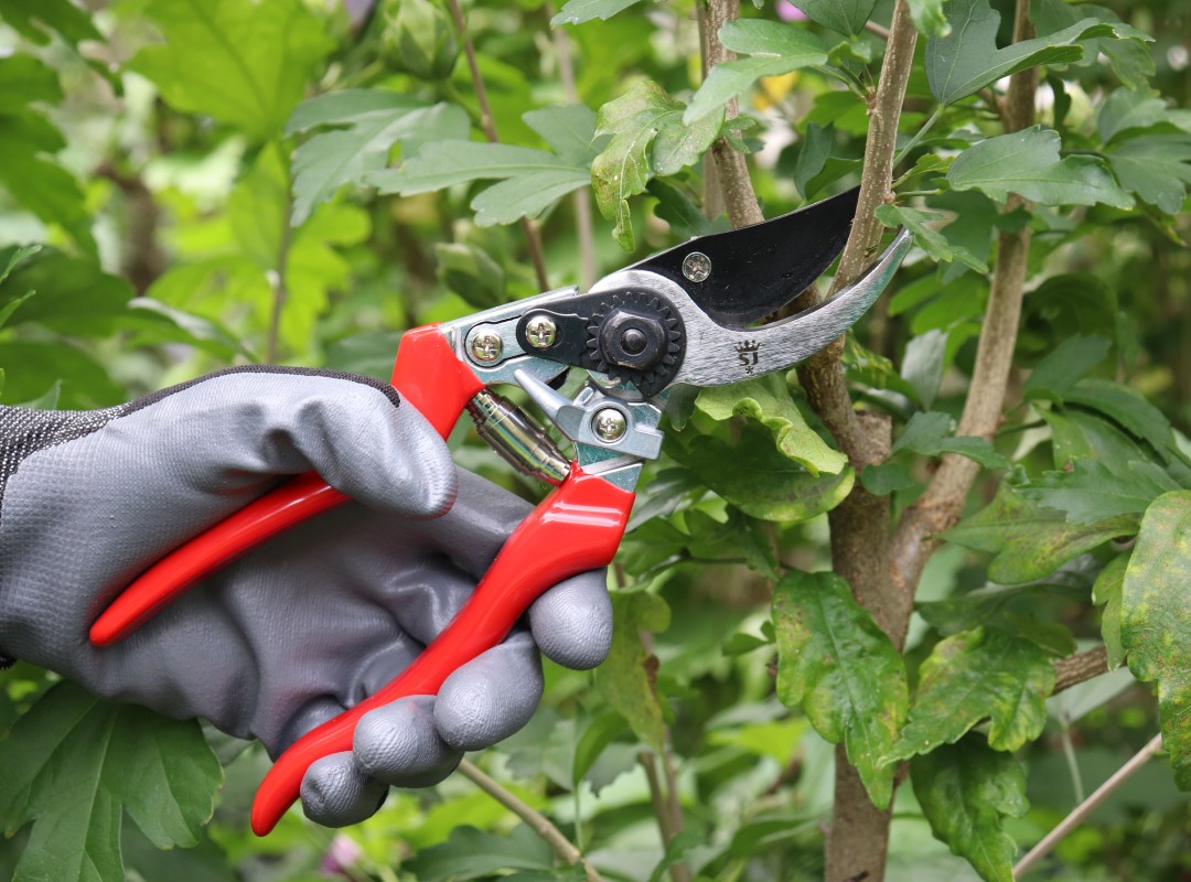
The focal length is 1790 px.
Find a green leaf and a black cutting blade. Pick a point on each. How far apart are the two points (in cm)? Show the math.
Green leaf: pixel (839, 671), depth ≈ 43.0 cm
Black cutting blade: pixel (760, 260), depth ≈ 40.7 cm
Difference in the image plane ≈ 9.9 cm
Depth difference = 43.0 - 40.7 = 2.3 cm
Straight-line distance = √(difference in the image plane² + depth difference²) = √(9.9² + 2.3²) = 10.2 cm
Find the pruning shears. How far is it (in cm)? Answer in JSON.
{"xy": [603, 422], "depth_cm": 41.1}
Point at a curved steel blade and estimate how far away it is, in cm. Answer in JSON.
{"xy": [765, 340], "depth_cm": 39.9}
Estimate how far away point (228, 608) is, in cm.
44.3
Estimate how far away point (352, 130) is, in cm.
51.2
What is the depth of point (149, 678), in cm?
43.4
